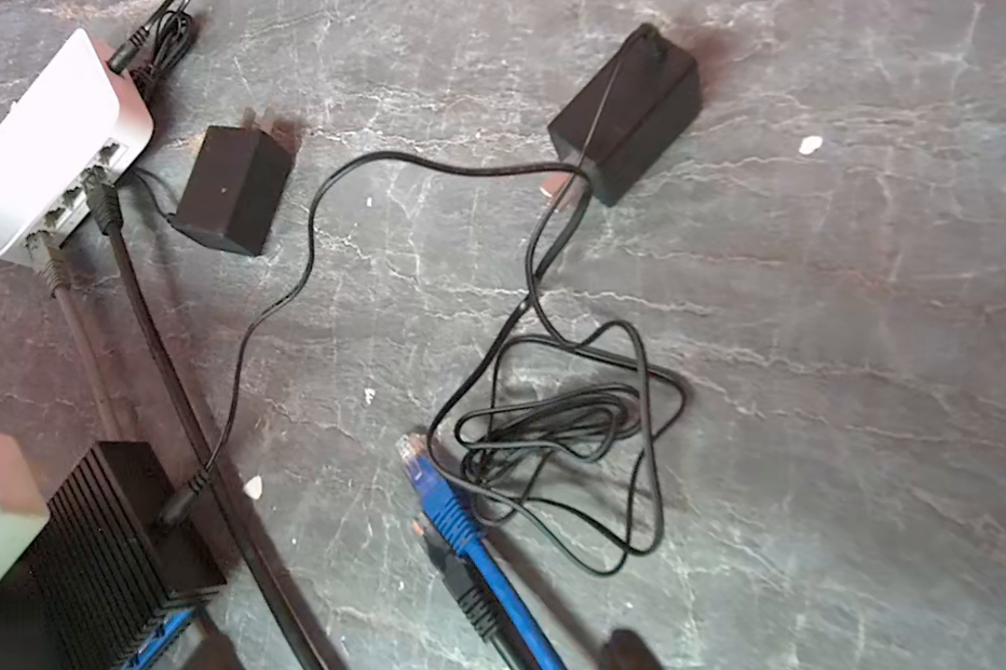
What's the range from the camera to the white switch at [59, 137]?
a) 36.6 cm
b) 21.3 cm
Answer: a)
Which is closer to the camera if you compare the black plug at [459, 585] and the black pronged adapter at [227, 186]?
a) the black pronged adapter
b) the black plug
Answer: b)
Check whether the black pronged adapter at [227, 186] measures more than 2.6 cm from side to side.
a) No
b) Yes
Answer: b)
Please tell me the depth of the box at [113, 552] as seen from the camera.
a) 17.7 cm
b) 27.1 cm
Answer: b)
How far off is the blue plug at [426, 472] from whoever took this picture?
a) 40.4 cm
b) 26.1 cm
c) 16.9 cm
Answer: b)
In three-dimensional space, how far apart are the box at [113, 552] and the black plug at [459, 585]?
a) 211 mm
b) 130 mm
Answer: b)
